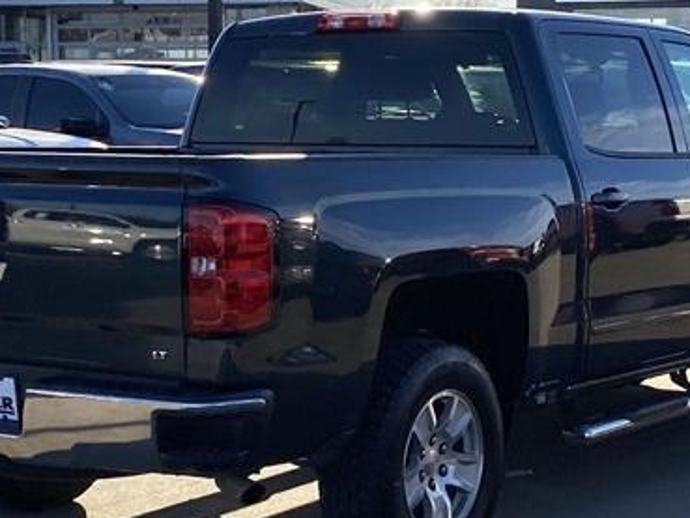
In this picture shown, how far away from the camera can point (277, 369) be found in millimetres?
4208

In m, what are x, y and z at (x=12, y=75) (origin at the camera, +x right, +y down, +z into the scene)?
(-3.14, -1.73, 13.23)

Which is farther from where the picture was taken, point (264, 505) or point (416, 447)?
point (264, 505)

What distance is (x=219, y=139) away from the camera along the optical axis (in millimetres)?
6319

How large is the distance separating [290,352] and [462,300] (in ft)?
3.90

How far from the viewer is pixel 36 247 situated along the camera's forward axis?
4.30 metres

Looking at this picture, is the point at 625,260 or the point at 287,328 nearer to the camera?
the point at 287,328

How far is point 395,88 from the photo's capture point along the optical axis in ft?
19.2

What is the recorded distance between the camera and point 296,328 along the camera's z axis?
13.9 ft

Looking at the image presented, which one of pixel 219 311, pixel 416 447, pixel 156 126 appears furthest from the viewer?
pixel 156 126

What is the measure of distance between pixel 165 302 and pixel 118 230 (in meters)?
0.26

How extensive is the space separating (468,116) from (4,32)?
37948mm

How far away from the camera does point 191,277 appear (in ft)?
13.3

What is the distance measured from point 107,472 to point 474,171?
164 cm

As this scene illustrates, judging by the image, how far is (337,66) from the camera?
5987mm

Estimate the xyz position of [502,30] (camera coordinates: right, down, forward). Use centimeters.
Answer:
(63, -91, 562)

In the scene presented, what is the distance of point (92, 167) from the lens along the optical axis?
4.23 m

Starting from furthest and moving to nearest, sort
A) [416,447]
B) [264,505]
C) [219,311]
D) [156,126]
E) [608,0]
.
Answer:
[608,0] > [156,126] > [264,505] > [416,447] > [219,311]

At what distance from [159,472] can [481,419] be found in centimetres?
139

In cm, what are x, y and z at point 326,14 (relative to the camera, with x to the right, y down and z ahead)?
(-8, -105, 601)

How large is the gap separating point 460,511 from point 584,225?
1.21m

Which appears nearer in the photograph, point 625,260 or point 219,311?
point 219,311

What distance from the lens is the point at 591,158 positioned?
18.2 feet
